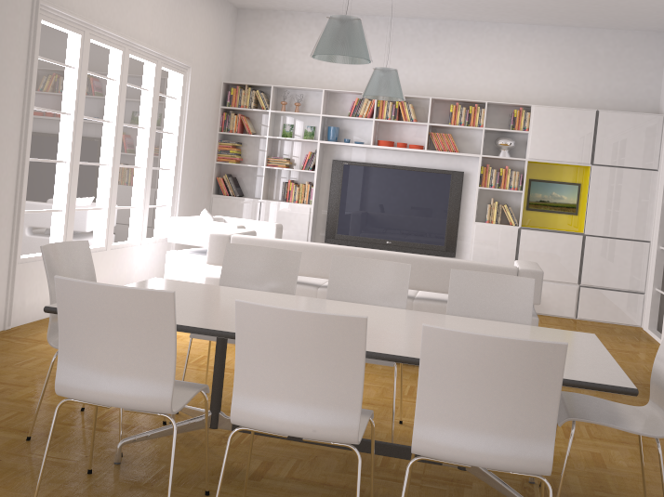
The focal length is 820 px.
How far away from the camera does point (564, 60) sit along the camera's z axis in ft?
33.0

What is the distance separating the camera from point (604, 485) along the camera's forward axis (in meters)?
4.20

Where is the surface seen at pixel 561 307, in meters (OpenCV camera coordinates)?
(2.70, 0.69, 9.87)

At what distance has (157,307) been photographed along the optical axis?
2978 mm

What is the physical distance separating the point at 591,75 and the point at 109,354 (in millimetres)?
8374

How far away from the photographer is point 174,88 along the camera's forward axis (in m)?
9.04

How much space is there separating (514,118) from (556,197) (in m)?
1.10

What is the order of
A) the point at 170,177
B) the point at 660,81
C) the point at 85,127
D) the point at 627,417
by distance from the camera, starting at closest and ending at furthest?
the point at 627,417, the point at 85,127, the point at 170,177, the point at 660,81

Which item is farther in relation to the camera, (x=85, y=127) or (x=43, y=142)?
(x=85, y=127)

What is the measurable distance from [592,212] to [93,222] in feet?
18.7

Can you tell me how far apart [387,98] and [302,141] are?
2184mm

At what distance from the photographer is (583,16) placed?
935cm

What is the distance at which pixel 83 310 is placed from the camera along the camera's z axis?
9.98ft

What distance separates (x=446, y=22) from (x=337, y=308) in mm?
6951

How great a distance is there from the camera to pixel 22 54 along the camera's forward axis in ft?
19.6

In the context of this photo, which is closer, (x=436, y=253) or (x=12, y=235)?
(x=12, y=235)

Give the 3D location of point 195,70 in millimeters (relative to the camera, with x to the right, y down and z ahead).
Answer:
(-1590, -2083, 9481)

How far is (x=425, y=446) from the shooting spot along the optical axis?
290 cm

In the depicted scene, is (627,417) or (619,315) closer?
(627,417)

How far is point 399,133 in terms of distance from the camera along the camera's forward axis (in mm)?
10379

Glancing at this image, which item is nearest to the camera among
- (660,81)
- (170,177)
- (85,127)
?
(85,127)

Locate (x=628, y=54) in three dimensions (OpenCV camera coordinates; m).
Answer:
(3.57, -2.34, 9.91)

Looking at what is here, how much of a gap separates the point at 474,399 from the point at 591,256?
741 centimetres
